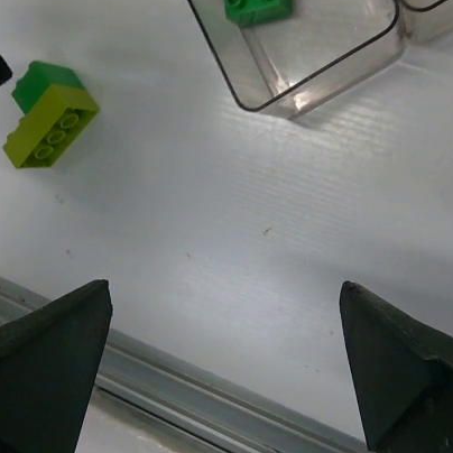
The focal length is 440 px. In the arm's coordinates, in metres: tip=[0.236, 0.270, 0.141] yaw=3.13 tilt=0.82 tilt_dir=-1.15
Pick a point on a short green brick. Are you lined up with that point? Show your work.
Short green brick: at (43, 75)
Where the gripper would land if lowered vertically: (316, 241)
Error right in the picture ≈ -0.168 m
Error up in the picture ≈ 0.100 m
Picture right, in the arm's axes = (cos(yaw), sin(yaw)) = (cos(3.13), sin(3.13)) = (-1.000, 0.012)
Picture up, in the arm's axes = (-sin(yaw), cos(yaw)) = (-0.012, -1.000)
Move = error right × picture right + error up × picture up = -0.168 × (-1.000, 0.012) + 0.100 × (-0.012, -1.000) = (0.167, -0.102) m
Goal = tip + move = (0.236, 0.270) + (0.167, -0.102) = (0.403, 0.168) m
Distance to move = √(0.167² + (-0.102)²) = 0.196 m
Lined up (within 0.02 m)? 0.196 ≥ 0.02, so no
